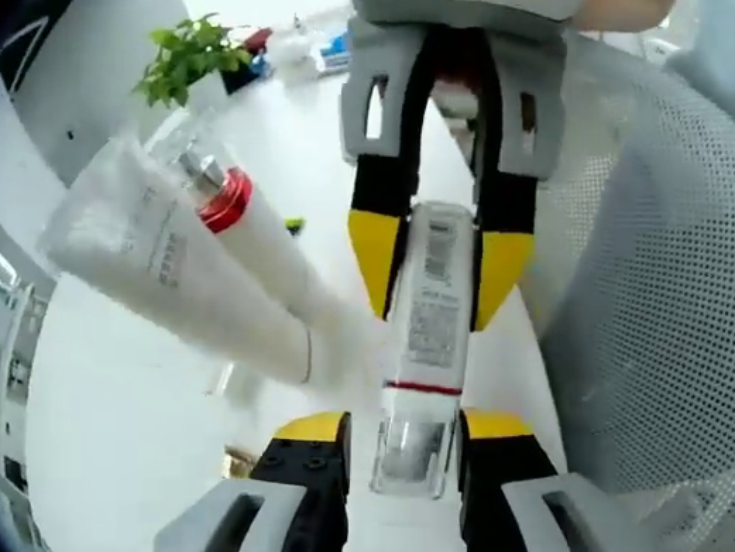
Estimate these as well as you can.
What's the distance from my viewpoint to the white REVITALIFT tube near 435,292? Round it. Its depth is about 4 inches.
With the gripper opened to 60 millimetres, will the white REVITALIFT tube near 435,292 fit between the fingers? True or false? True
